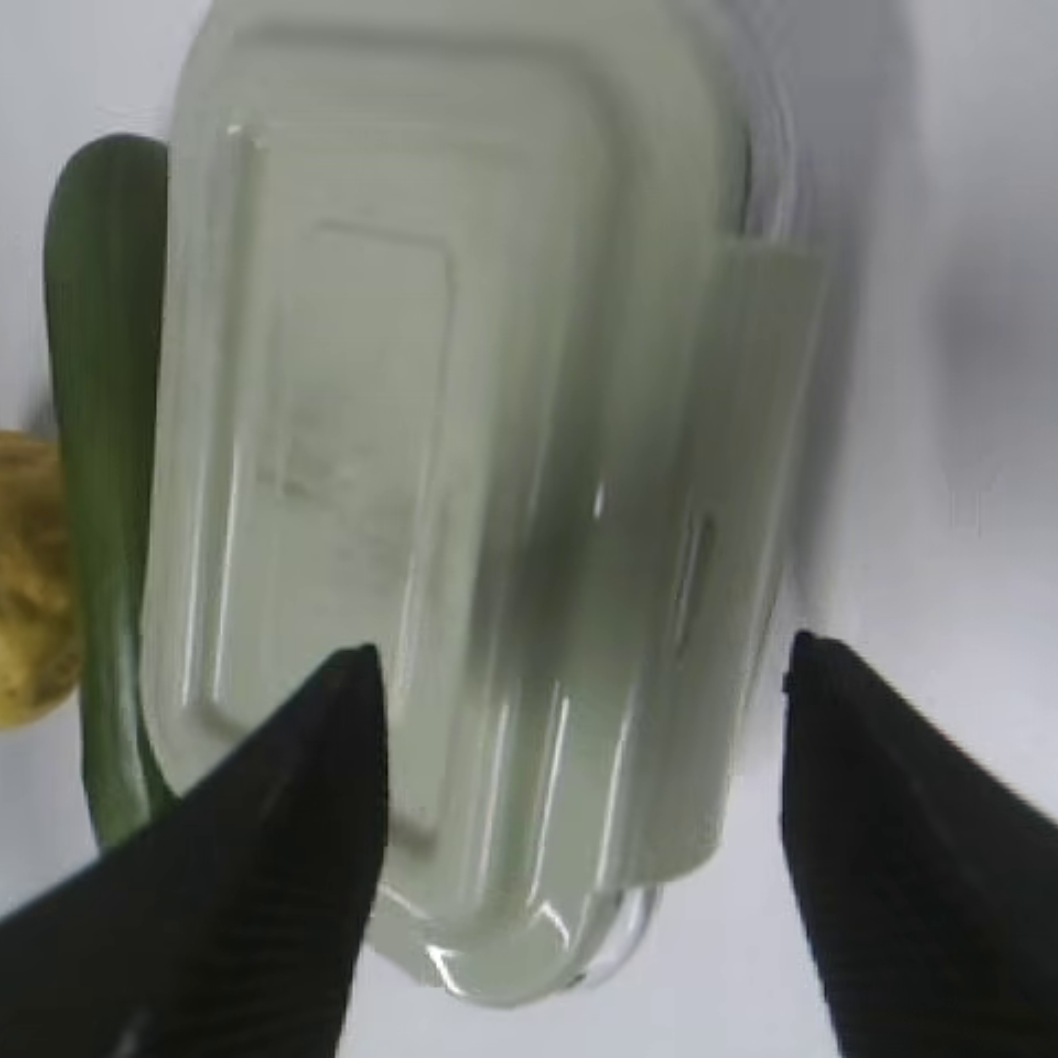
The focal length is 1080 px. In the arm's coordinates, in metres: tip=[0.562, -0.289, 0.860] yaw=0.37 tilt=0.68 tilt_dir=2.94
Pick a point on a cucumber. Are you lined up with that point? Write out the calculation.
Cucumber: at (104, 441)
Spot straight below the gripper: (674, 674)
Error right in the picture: about -0.140 m
Error up in the picture: about 0.027 m
Picture right, in the arm's axes = (cos(yaw), sin(yaw)) = (cos(0.37), sin(0.37)) = (0.932, 0.362)
Picture up, in the arm's axes = (-sin(yaw), cos(yaw)) = (-0.362, 0.932)
Move = error right * picture right + error up * picture up = -0.140 * (0.932, 0.362) + 0.027 * (-0.362, 0.932) = (-0.140, -0.026) m
New position = tip + move = (0.562, -0.289) + (-0.140, -0.026) = (0.422, -0.315) m
Distance to move = sqrt((-0.140)^2 + (-0.026)^2) = 0.142 m
Lined up (within 0.02 m)? 0.142 >= 0.02, so no
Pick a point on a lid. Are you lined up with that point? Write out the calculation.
Lid: at (457, 397)
Spot straight below the gripper: (674, 674)
Error right in the picture: about -0.026 m
Error up in the picture: about 0.036 m
Picture right, in the arm's axes = (cos(yaw), sin(yaw)) = (cos(0.37), sin(0.37)) = (0.932, 0.362)
Picture up, in the arm's axes = (-sin(yaw), cos(yaw)) = (-0.362, 0.932)
Move = error right * picture right + error up * picture up = -0.026 * (0.932, 0.362) + 0.036 * (-0.362, 0.932) = (-0.037, 0.024) m
New position = tip + move = (0.562, -0.289) + (-0.037, 0.024) = (0.525, -0.265) m
Distance to move = sqrt((-0.037)^2 + 0.024^2) = 0.044 m
Lined up (within 0.02 m)? 0.044 >= 0.02, so no
